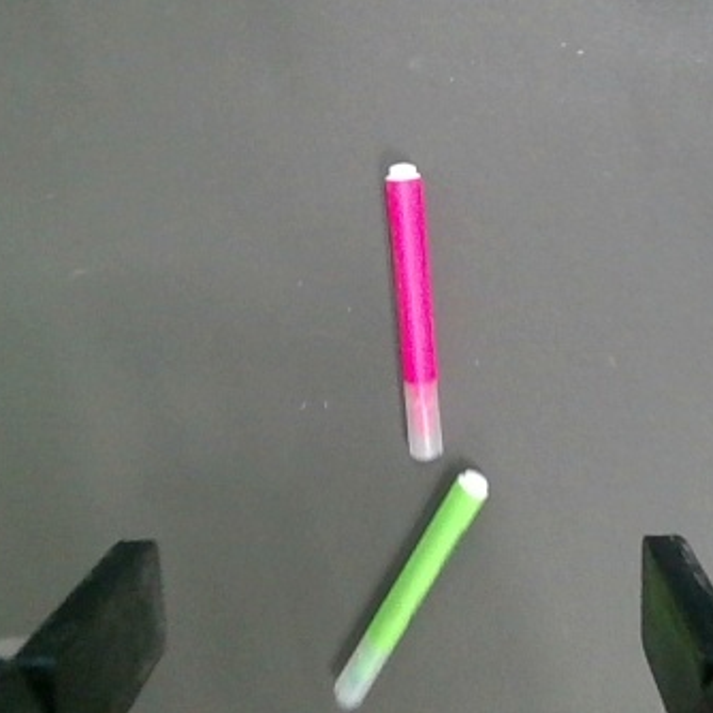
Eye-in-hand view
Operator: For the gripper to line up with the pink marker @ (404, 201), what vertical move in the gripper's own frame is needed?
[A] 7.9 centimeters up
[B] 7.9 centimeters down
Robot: A
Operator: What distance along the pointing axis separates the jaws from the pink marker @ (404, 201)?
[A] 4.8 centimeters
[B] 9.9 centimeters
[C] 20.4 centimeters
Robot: C
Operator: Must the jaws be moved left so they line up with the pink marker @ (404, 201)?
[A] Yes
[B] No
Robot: A
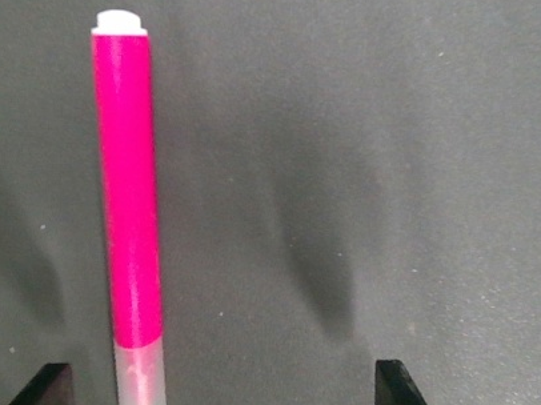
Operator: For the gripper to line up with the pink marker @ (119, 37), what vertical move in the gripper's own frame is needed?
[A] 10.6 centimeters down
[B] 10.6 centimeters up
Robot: B
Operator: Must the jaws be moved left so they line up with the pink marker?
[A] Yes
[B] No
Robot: A
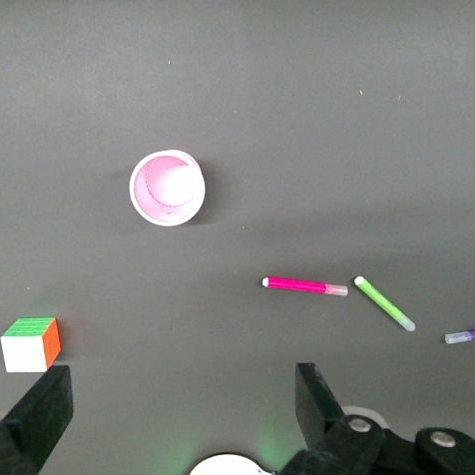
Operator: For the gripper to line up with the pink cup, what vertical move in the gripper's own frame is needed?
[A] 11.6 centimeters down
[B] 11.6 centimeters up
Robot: B
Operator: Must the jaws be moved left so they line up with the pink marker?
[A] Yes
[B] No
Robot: B
